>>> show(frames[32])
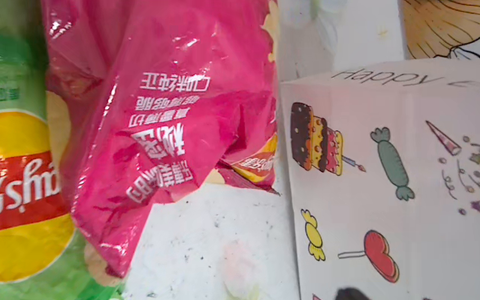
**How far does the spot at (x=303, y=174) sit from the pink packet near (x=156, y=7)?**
Roughly 21.0cm in a straight line.

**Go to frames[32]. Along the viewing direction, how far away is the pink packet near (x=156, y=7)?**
It's 15.1cm away.

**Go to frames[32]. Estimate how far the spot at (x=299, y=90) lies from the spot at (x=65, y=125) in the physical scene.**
Close to 19.1cm.

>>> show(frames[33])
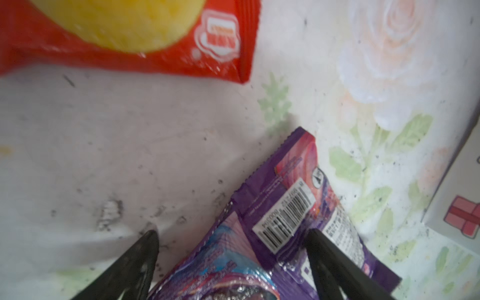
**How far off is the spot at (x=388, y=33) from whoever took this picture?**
11.6cm, roughly.

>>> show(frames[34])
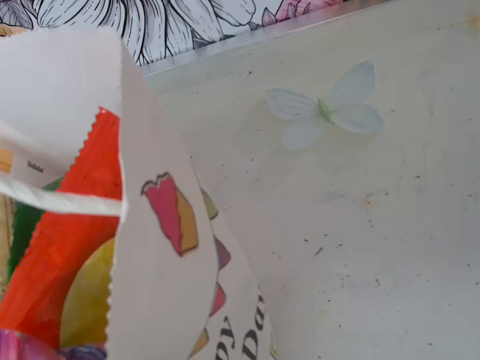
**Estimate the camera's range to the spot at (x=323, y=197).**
The depth is 36.7cm.

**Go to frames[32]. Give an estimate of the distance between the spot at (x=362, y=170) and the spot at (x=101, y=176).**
Around 17.7cm, point to point.

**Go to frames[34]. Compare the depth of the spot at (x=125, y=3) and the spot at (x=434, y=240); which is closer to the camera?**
The spot at (x=434, y=240) is nearer the lens.

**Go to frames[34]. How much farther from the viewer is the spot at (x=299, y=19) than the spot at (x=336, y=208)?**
I'd say 13.8cm.

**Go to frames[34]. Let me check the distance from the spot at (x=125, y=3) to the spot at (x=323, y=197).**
I get 32.6cm.

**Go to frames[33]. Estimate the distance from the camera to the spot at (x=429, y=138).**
I'd say 16.0cm.

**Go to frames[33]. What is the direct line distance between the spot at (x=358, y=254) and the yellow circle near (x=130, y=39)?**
Around 17.5cm.

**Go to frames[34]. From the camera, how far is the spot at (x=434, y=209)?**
34.8cm.

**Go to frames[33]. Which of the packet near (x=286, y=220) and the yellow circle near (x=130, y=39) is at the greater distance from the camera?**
My answer is the packet.

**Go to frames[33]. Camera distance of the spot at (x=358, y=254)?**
11.8cm.

